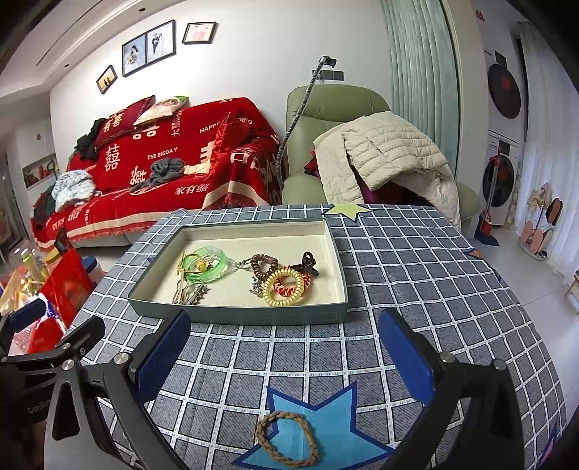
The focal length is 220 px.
Distance of the tray at (x=232, y=313) relative to point (x=205, y=348), in mm?
Answer: 53 millimeters
Pick the farther one: the tray at (x=232, y=313) or point (x=173, y=129).
Answer: point (x=173, y=129)
As seen in the photo, which lies farther from the camera: point (x=318, y=270) or point (x=205, y=348)?
Answer: point (x=318, y=270)
From the camera, how far is point (x=163, y=91), in mm?
Answer: 1468 millimeters
Which is closest to the camera between point (x=299, y=342) and point (x=215, y=431)?
Answer: point (x=215, y=431)
What depth would a depth sensor at the camera report for point (x=230, y=354), in mm?
Answer: 219 millimeters
need distance point (x=173, y=129) to point (x=299, y=342)
Measure in mm.
Answer: 1831 millimeters
